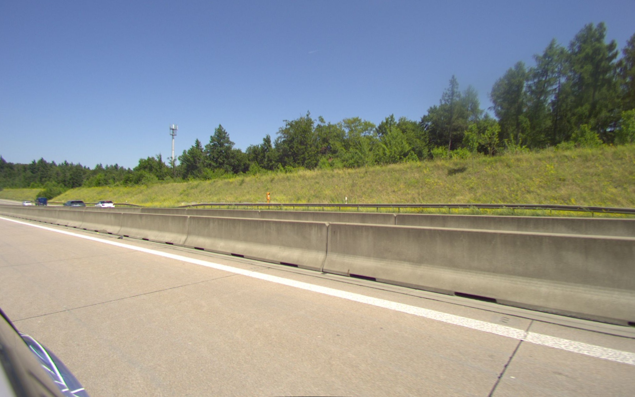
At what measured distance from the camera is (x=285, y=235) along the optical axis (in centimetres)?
784

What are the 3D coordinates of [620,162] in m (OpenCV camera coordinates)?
(22.88, -2.48, 24.54)

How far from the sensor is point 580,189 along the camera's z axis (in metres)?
23.6

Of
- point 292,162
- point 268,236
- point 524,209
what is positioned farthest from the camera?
point 292,162

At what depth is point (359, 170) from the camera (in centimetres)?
4168

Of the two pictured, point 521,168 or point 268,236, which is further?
point 521,168

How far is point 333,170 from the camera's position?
163 ft

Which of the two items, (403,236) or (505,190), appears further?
(505,190)

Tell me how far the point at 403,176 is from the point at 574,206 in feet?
58.0

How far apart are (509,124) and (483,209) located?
4716 centimetres

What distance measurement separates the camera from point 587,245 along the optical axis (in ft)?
14.0

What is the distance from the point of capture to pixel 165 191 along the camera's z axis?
74.2 m

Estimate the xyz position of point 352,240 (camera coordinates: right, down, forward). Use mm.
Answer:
(790, 838, 6609)

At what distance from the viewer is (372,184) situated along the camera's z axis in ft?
122

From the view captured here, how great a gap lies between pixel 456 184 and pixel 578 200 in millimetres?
9281

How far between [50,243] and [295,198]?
30.9 m

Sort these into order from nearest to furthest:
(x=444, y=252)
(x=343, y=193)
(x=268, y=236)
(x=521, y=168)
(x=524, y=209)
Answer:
(x=444, y=252), (x=268, y=236), (x=524, y=209), (x=521, y=168), (x=343, y=193)

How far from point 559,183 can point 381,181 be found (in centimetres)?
1621

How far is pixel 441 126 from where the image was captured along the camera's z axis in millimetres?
66162

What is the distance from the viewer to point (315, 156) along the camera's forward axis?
79.1 metres

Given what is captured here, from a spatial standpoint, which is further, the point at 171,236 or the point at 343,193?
the point at 343,193

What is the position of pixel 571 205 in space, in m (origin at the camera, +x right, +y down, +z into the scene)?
(15.04, 0.47, 19.20)

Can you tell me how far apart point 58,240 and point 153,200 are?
2404 inches
